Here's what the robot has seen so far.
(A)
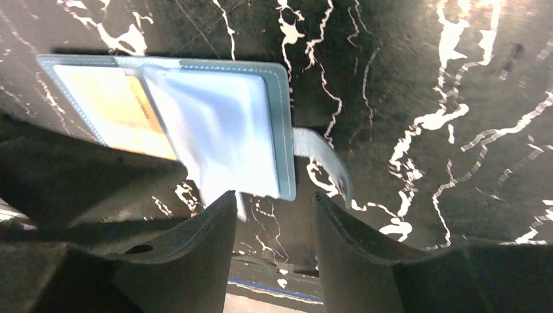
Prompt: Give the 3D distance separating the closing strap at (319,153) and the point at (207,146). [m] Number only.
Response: 0.073

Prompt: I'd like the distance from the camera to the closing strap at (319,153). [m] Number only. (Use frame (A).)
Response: 0.172

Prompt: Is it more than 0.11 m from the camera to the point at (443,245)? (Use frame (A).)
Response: yes

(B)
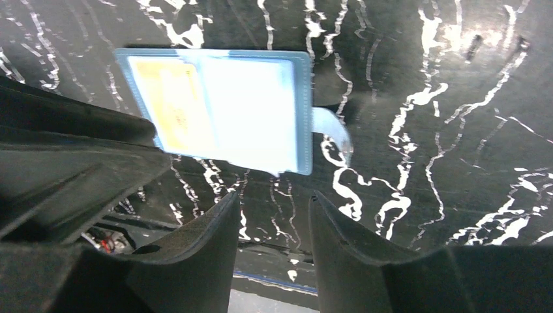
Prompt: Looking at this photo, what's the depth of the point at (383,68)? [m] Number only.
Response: 0.176

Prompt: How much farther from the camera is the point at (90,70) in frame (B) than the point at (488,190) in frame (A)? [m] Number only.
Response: 0.092

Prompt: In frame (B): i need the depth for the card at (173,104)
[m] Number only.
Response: 0.237

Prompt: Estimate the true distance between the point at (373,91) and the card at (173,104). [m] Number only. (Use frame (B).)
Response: 0.160

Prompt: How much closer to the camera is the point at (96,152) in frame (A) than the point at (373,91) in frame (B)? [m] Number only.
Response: 0.053

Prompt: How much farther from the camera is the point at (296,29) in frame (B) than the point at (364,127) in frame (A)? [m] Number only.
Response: 0.025

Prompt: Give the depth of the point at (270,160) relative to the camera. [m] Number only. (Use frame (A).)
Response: 0.179

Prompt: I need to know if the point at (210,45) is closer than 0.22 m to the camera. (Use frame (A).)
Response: yes

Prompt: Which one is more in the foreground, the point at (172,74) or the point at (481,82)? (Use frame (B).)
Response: point at (481,82)

